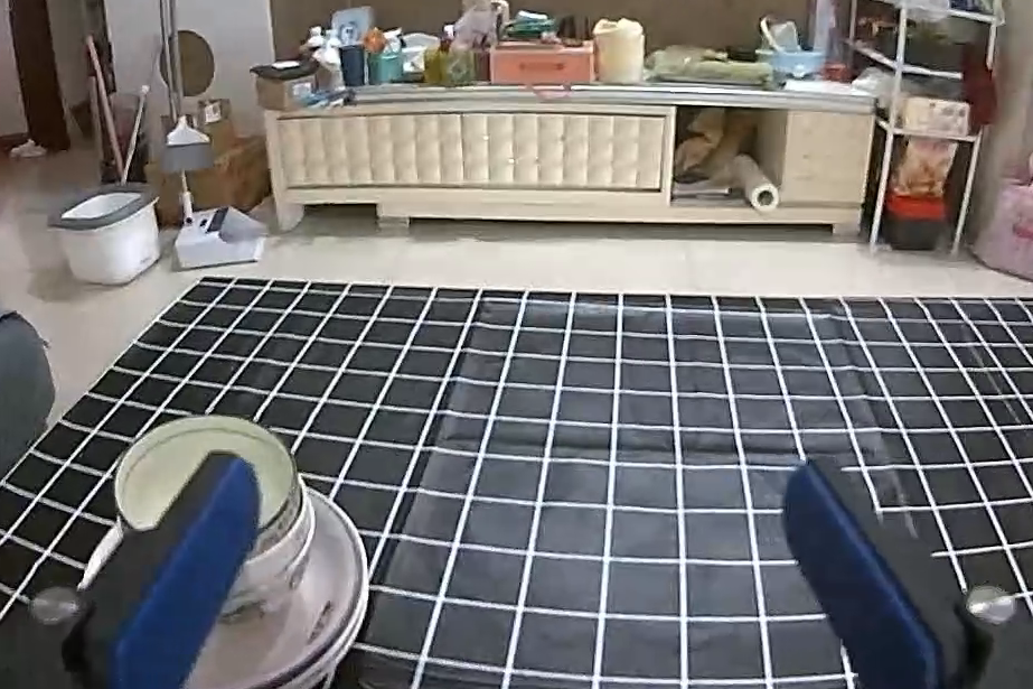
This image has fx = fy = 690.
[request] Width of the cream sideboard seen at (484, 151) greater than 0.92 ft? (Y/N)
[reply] Y
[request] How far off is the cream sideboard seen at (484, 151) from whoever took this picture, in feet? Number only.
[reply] 6.1
